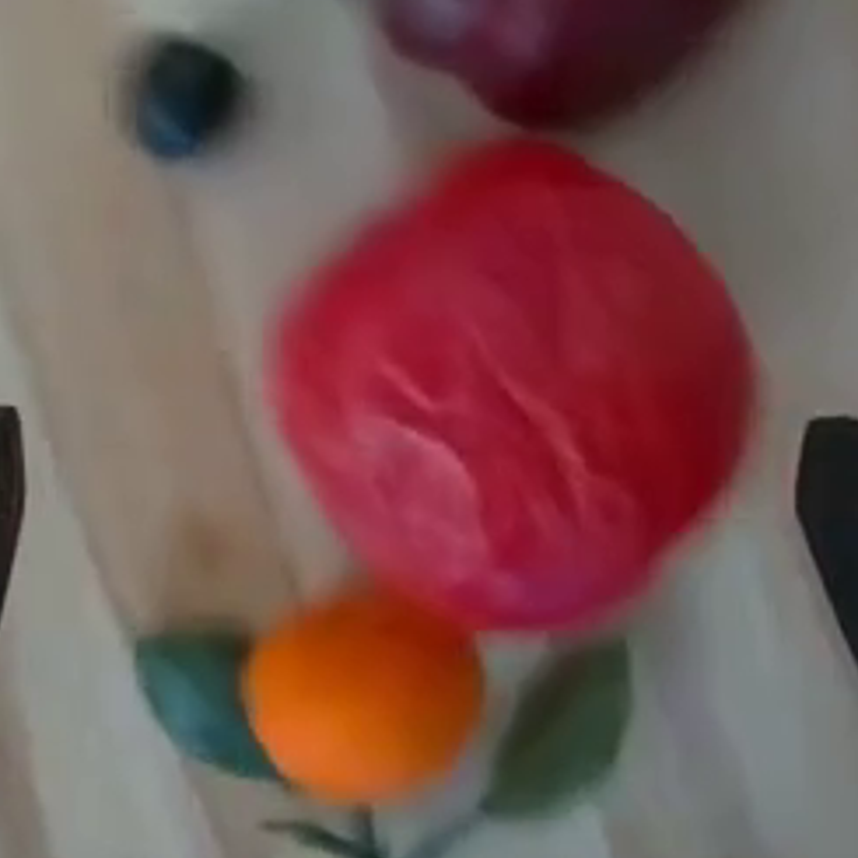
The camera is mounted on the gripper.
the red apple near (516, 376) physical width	7.2 cm
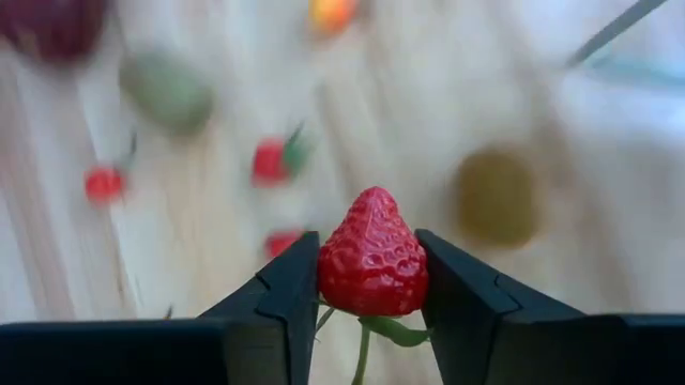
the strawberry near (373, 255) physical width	2.8 cm
